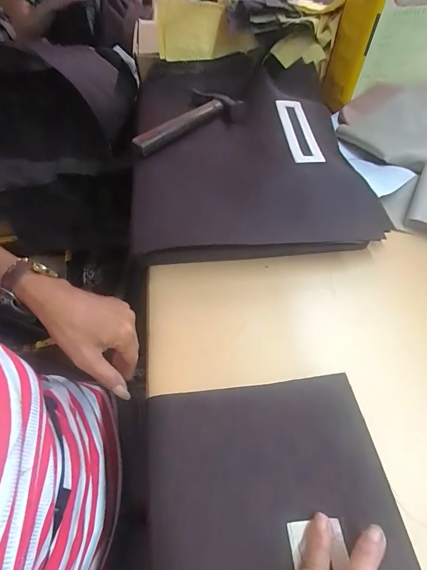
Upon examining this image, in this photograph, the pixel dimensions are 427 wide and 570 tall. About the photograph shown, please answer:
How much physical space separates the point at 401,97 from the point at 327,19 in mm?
189

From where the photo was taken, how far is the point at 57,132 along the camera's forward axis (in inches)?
26.68

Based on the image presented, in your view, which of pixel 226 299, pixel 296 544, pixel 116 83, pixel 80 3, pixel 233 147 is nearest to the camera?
pixel 296 544

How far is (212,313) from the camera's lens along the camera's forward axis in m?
0.365

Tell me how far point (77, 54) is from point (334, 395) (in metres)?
0.727

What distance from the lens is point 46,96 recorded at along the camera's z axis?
638 mm

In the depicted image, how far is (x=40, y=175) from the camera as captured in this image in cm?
70.0

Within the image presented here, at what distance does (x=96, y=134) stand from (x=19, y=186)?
229 mm

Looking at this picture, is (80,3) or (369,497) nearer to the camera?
(369,497)

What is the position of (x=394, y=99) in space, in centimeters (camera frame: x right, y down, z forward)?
(30.9, -31.8, 54.3)

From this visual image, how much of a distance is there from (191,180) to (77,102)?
13.36 inches

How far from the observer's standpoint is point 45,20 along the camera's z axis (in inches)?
38.45

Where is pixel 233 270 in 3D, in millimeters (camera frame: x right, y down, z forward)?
(24, -18, 392)

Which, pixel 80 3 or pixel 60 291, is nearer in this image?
pixel 60 291

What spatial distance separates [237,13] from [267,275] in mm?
526

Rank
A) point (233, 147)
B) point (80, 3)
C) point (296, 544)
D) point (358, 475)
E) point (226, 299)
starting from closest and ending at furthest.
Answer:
point (296, 544), point (358, 475), point (226, 299), point (233, 147), point (80, 3)

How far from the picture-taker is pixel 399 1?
44.6 cm

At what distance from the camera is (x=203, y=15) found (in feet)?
1.904

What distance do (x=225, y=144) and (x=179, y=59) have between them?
0.266 meters

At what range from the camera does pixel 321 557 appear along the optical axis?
0.755 feet

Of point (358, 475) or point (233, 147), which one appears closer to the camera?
point (358, 475)

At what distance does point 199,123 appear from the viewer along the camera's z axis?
1.693 feet

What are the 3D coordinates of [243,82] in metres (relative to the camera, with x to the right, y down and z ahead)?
(0.050, -0.352, 0.538)
